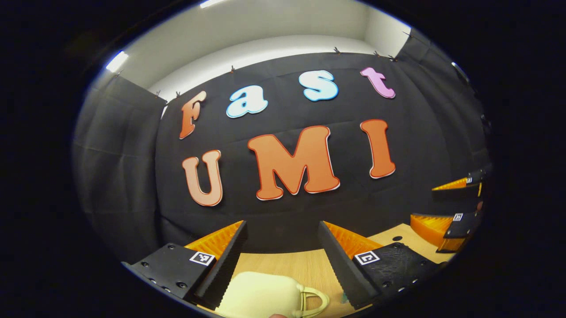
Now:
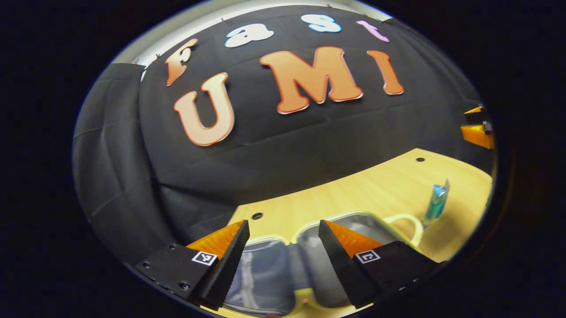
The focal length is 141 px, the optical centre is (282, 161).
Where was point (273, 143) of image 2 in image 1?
[250, 218]
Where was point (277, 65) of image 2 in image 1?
[261, 152]
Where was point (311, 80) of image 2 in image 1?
[289, 171]
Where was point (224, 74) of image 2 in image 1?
[218, 152]
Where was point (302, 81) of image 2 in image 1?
[280, 172]
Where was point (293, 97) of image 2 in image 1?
[270, 186]
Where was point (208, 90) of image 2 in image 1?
[206, 162]
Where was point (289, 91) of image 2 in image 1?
[267, 180]
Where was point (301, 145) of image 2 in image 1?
[273, 224]
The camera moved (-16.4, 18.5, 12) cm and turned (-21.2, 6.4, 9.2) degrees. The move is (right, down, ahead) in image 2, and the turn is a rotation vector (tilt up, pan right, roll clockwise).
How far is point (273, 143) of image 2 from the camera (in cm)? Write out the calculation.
In image 1: (250, 218)
Lens distortion: too large to triangulate
Depth by eye ≈ 57.8 cm
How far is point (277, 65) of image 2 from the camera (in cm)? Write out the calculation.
In image 1: (261, 152)
Lens distortion: too large to triangulate
Depth by eye ≈ 44.5 cm
